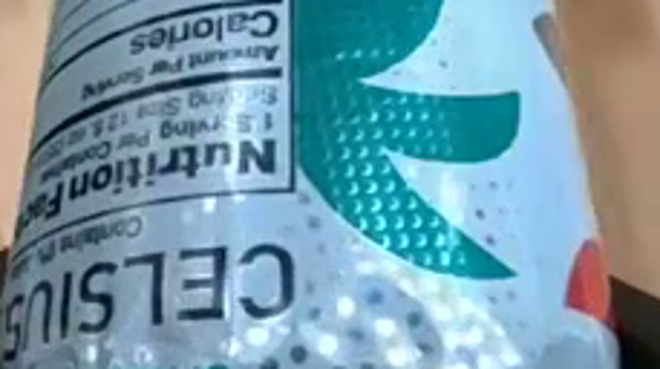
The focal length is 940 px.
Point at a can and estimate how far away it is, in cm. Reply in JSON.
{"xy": [309, 364], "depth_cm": 6.5}
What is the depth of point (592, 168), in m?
0.388
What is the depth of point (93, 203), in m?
0.075
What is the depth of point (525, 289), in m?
0.071
